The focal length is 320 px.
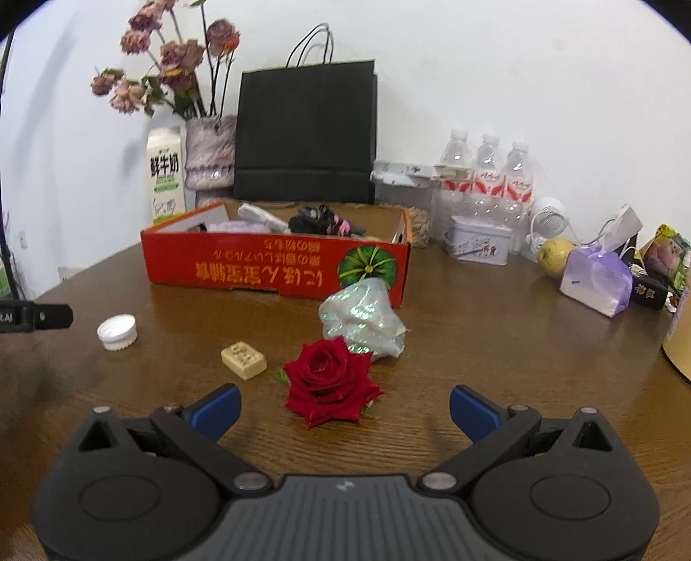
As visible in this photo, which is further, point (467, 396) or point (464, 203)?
point (464, 203)

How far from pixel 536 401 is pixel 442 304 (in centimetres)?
16.7

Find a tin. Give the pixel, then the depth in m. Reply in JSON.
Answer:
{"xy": [479, 243], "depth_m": 0.485}

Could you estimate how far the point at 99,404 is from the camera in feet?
0.580

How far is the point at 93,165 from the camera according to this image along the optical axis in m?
0.686

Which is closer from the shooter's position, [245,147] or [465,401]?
[465,401]

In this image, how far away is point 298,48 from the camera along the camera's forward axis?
49.6 cm

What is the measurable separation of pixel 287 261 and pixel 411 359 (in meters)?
0.160

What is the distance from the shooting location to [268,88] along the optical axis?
456 mm

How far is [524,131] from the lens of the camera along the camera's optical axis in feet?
1.617

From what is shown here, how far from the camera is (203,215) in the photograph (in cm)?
46.7

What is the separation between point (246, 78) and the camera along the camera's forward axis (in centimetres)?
45.1

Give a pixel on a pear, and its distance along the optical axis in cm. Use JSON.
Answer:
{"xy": [555, 257], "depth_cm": 42.5}

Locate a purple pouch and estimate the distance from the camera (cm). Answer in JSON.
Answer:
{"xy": [598, 278], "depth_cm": 34.5}

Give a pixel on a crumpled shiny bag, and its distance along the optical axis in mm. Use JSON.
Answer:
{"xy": [362, 319], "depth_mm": 212}

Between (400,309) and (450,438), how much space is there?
172mm

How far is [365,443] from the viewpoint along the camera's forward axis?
0.586 ft

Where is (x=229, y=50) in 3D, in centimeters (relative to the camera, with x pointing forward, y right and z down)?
(33.7, -17.6, -39.1)

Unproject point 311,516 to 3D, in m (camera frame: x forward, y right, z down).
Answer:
(0.046, -0.006, 0.035)

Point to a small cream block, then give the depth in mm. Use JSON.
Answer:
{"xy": [242, 358], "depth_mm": 224}

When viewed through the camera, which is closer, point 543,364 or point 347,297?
point 347,297

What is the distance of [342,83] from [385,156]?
0.606 ft
